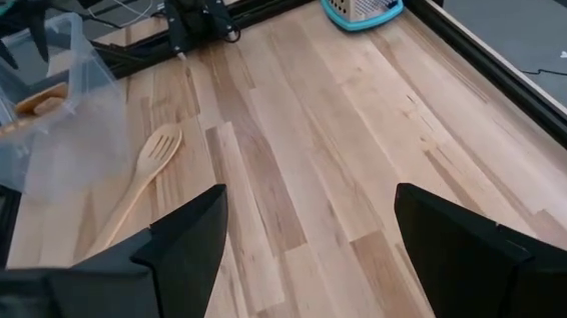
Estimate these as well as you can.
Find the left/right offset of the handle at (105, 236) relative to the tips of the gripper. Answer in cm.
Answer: Should be 25.7 cm left.
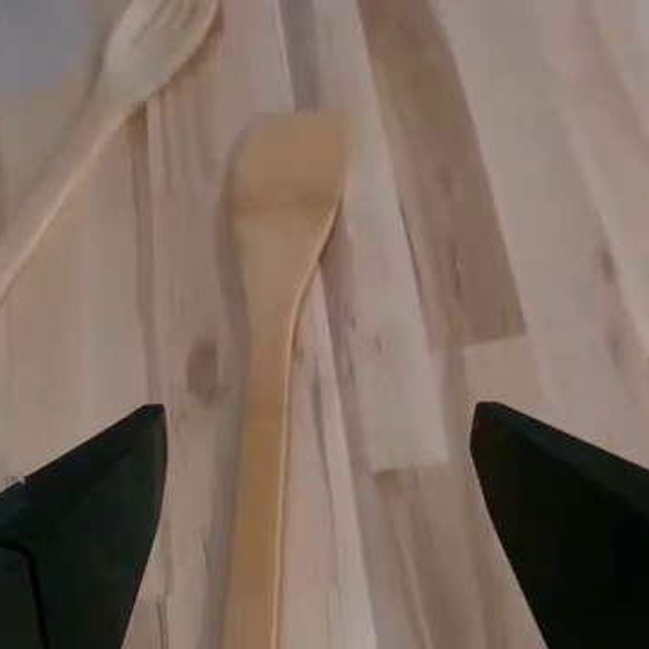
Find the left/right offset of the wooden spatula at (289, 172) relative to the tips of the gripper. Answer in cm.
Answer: Should be 0.3 cm left.
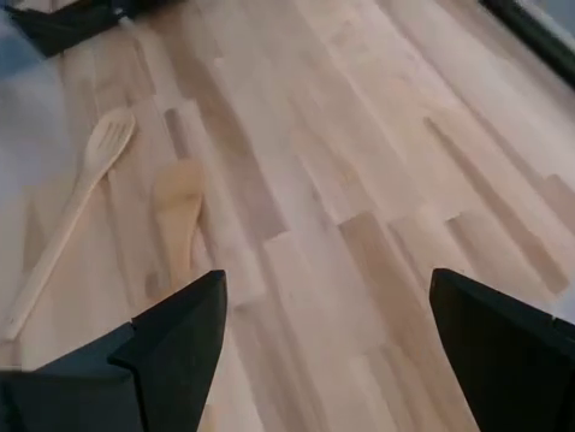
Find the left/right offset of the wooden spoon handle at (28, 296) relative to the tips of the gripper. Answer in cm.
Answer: Should be 31.0 cm left.
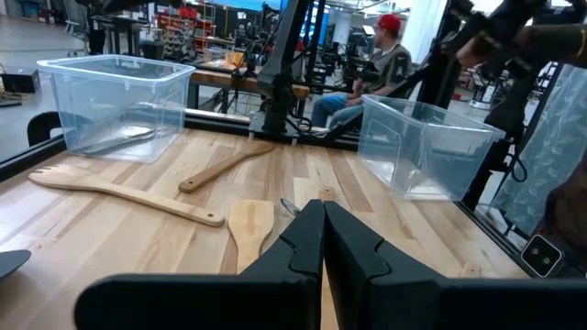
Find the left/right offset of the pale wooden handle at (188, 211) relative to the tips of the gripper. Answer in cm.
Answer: Should be 14.3 cm left.
